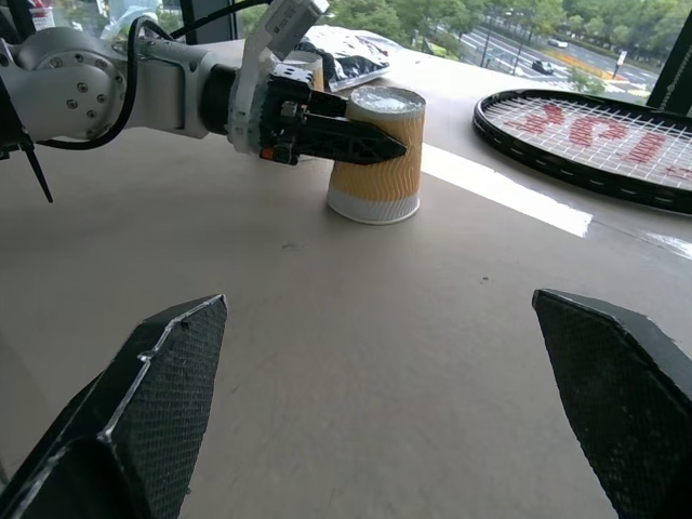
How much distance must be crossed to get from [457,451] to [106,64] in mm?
295

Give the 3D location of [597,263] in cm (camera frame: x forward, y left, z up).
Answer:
(28.5, -17.4, -0.3)

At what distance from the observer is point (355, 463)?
0.170 m

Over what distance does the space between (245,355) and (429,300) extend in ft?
0.357

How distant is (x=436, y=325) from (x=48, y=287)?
221 mm

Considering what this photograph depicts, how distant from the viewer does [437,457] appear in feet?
0.565

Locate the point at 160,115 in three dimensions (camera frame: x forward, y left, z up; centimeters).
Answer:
(29.2, 12.3, 9.8)

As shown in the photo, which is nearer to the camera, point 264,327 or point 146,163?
point 264,327

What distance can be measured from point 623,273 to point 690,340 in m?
0.060

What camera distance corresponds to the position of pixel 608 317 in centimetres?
7.6

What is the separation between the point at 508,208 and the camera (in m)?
0.343

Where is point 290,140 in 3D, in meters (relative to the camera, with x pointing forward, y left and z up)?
(0.289, 0.033, 0.080)

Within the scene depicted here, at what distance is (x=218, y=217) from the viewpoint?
0.313m

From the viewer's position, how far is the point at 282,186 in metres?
0.358

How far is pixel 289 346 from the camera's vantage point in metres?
0.218

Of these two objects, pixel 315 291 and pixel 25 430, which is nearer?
pixel 25 430

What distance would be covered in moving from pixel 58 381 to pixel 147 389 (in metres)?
0.167

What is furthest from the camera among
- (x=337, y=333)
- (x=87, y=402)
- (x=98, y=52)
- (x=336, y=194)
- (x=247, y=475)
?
(x=336, y=194)

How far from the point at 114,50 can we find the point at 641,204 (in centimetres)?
42.1

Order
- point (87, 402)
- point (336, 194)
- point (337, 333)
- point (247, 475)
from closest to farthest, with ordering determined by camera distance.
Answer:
point (87, 402) → point (247, 475) → point (337, 333) → point (336, 194)

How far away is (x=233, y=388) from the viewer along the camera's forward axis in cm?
19.6

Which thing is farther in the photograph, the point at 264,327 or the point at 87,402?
the point at 264,327

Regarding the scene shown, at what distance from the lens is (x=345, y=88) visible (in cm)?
56.7
